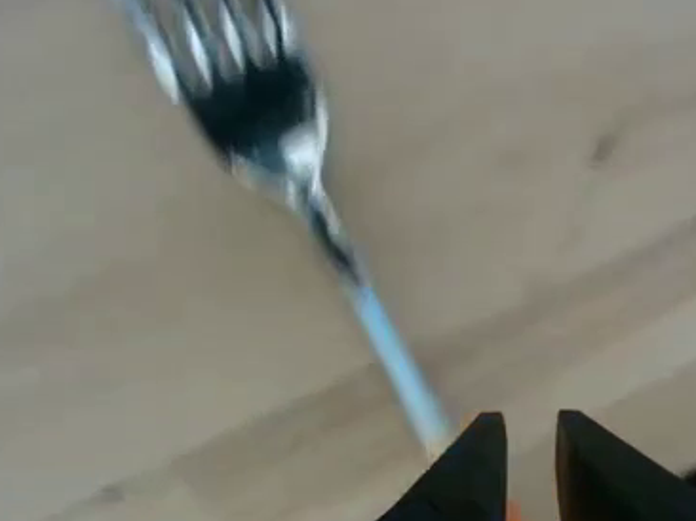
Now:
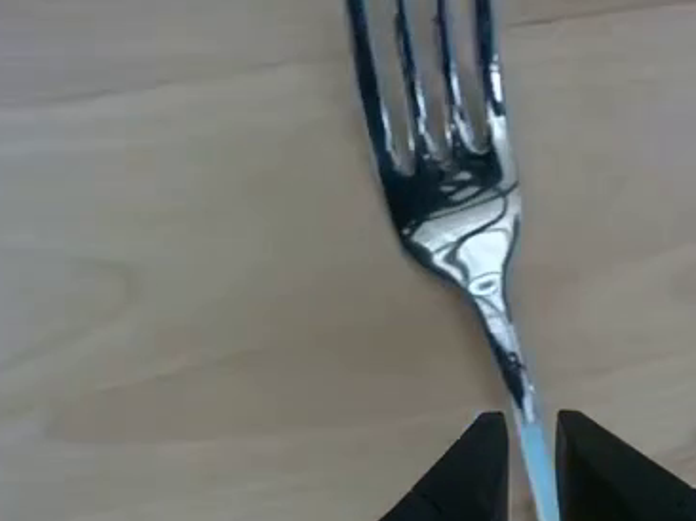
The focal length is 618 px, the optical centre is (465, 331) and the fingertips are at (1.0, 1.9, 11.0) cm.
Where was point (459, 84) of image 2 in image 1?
out of view
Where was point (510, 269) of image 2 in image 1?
[326, 160]
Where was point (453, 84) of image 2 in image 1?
out of view
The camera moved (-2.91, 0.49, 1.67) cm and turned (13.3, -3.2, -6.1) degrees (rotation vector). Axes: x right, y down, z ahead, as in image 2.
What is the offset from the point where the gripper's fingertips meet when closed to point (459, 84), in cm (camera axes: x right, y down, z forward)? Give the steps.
In image 1: out of view, so can't triangulate
Depth by eye ≈ 11.0 cm
Right of the camera = (x − centre x) × depth / focal length = (459 − 465) × 11.0 / 618 = -0.1 cm
Down from the camera = (y − centre y) × depth / focal length = (84 − 331) × 11.0 / 618 = -4.4 cm
From the fingertips = (right, down, depth) − fingertips = (-0.1, -4.4, 11.0) − (1.0, 1.9, 11.0) = (-1.1, -6.3, 0.0) cm
Between the fingers? no
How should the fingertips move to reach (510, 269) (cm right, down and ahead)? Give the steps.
In image 1: (326, 160)
Lens distortion: small
With the camera's turn undone = (326, 160) rotated by (-13.3, 3.2, 6.1) degrees = (377, 297)
Disparity in x = 377 − 510 = -133 px
Pixels from centre = 377 − 465 = -88 px
Depth = (focal length × move right − pixels from centre × move ahead) / disparity = (618 × (-2.91) − (-88) × 1.67) / (-133) = (-1798.38 − (-146.96)) / (-133) = -1651.42 / (-133) = 12.4 cm
Right of the camera = (x − centre x) × depth / focal length = (510 − 465) × 12.4 / 618 = 0.9 cm
Down from the camera = (y − centre y) × depth / focal length = (269 − 331) × 12.4 / 618 = -1.2 cm
From the fingertips = (right, down, depth) − fingertips = (0.9, -1.2, 12.4) − (1.0, 1.9, 11.0) = (-0.1, -3.1, 1.4) cm
Between the fingers? no
